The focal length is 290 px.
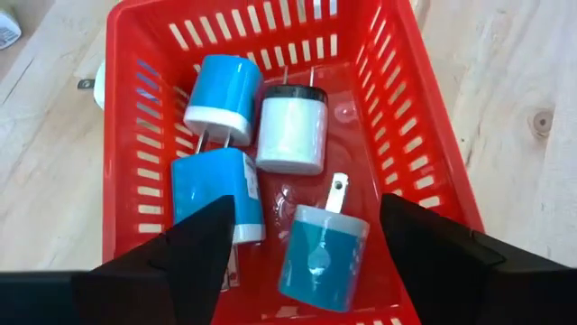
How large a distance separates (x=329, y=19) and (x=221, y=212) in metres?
0.101

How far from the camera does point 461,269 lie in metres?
0.065

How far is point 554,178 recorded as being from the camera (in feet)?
0.444

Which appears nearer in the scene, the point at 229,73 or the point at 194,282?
the point at 194,282

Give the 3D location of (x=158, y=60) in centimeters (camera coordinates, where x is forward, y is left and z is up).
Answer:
(13.4, 5.9, 4.5)

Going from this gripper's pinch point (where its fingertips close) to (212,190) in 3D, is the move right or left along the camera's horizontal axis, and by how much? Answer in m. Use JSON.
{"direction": "left", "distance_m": 0.041}

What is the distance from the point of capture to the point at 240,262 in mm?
141

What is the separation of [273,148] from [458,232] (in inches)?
2.86

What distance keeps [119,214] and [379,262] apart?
0.108 metres

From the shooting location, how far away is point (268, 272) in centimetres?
13.8

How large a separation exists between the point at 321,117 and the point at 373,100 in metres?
0.030

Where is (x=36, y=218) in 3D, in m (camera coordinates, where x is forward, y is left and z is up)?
(0.164, 0.142, -0.033)

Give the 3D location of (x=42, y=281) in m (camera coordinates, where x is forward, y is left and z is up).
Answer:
(0.034, 0.029, -0.014)

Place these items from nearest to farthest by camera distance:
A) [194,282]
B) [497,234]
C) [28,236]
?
[194,282] < [497,234] < [28,236]

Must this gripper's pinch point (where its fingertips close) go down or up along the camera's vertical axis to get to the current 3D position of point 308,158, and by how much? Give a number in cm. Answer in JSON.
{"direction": "up", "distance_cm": 1.9}

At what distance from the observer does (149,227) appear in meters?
0.111

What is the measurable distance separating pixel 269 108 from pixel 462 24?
0.122m

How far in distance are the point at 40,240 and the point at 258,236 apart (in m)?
0.131

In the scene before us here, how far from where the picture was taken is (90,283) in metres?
0.039

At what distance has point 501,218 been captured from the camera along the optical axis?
134 millimetres

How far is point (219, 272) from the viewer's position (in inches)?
3.53

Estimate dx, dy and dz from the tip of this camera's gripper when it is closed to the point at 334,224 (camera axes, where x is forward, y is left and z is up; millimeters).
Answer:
(3, -8, -6)

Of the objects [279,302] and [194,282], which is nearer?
[194,282]

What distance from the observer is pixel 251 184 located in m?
0.123

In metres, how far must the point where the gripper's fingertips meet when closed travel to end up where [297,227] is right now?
0.013

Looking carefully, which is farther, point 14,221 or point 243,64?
point 14,221

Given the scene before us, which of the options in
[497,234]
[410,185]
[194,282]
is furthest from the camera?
[497,234]
